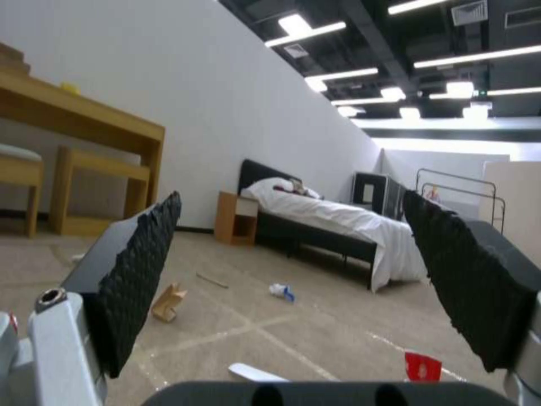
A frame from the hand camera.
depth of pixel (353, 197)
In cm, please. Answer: 588.8 cm
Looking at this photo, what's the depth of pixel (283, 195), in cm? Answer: 320.9 cm
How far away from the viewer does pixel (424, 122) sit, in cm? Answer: 786.0 cm
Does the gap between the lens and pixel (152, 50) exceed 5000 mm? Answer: No
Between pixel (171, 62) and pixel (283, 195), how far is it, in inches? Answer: 63.3 in
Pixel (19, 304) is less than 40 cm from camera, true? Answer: No
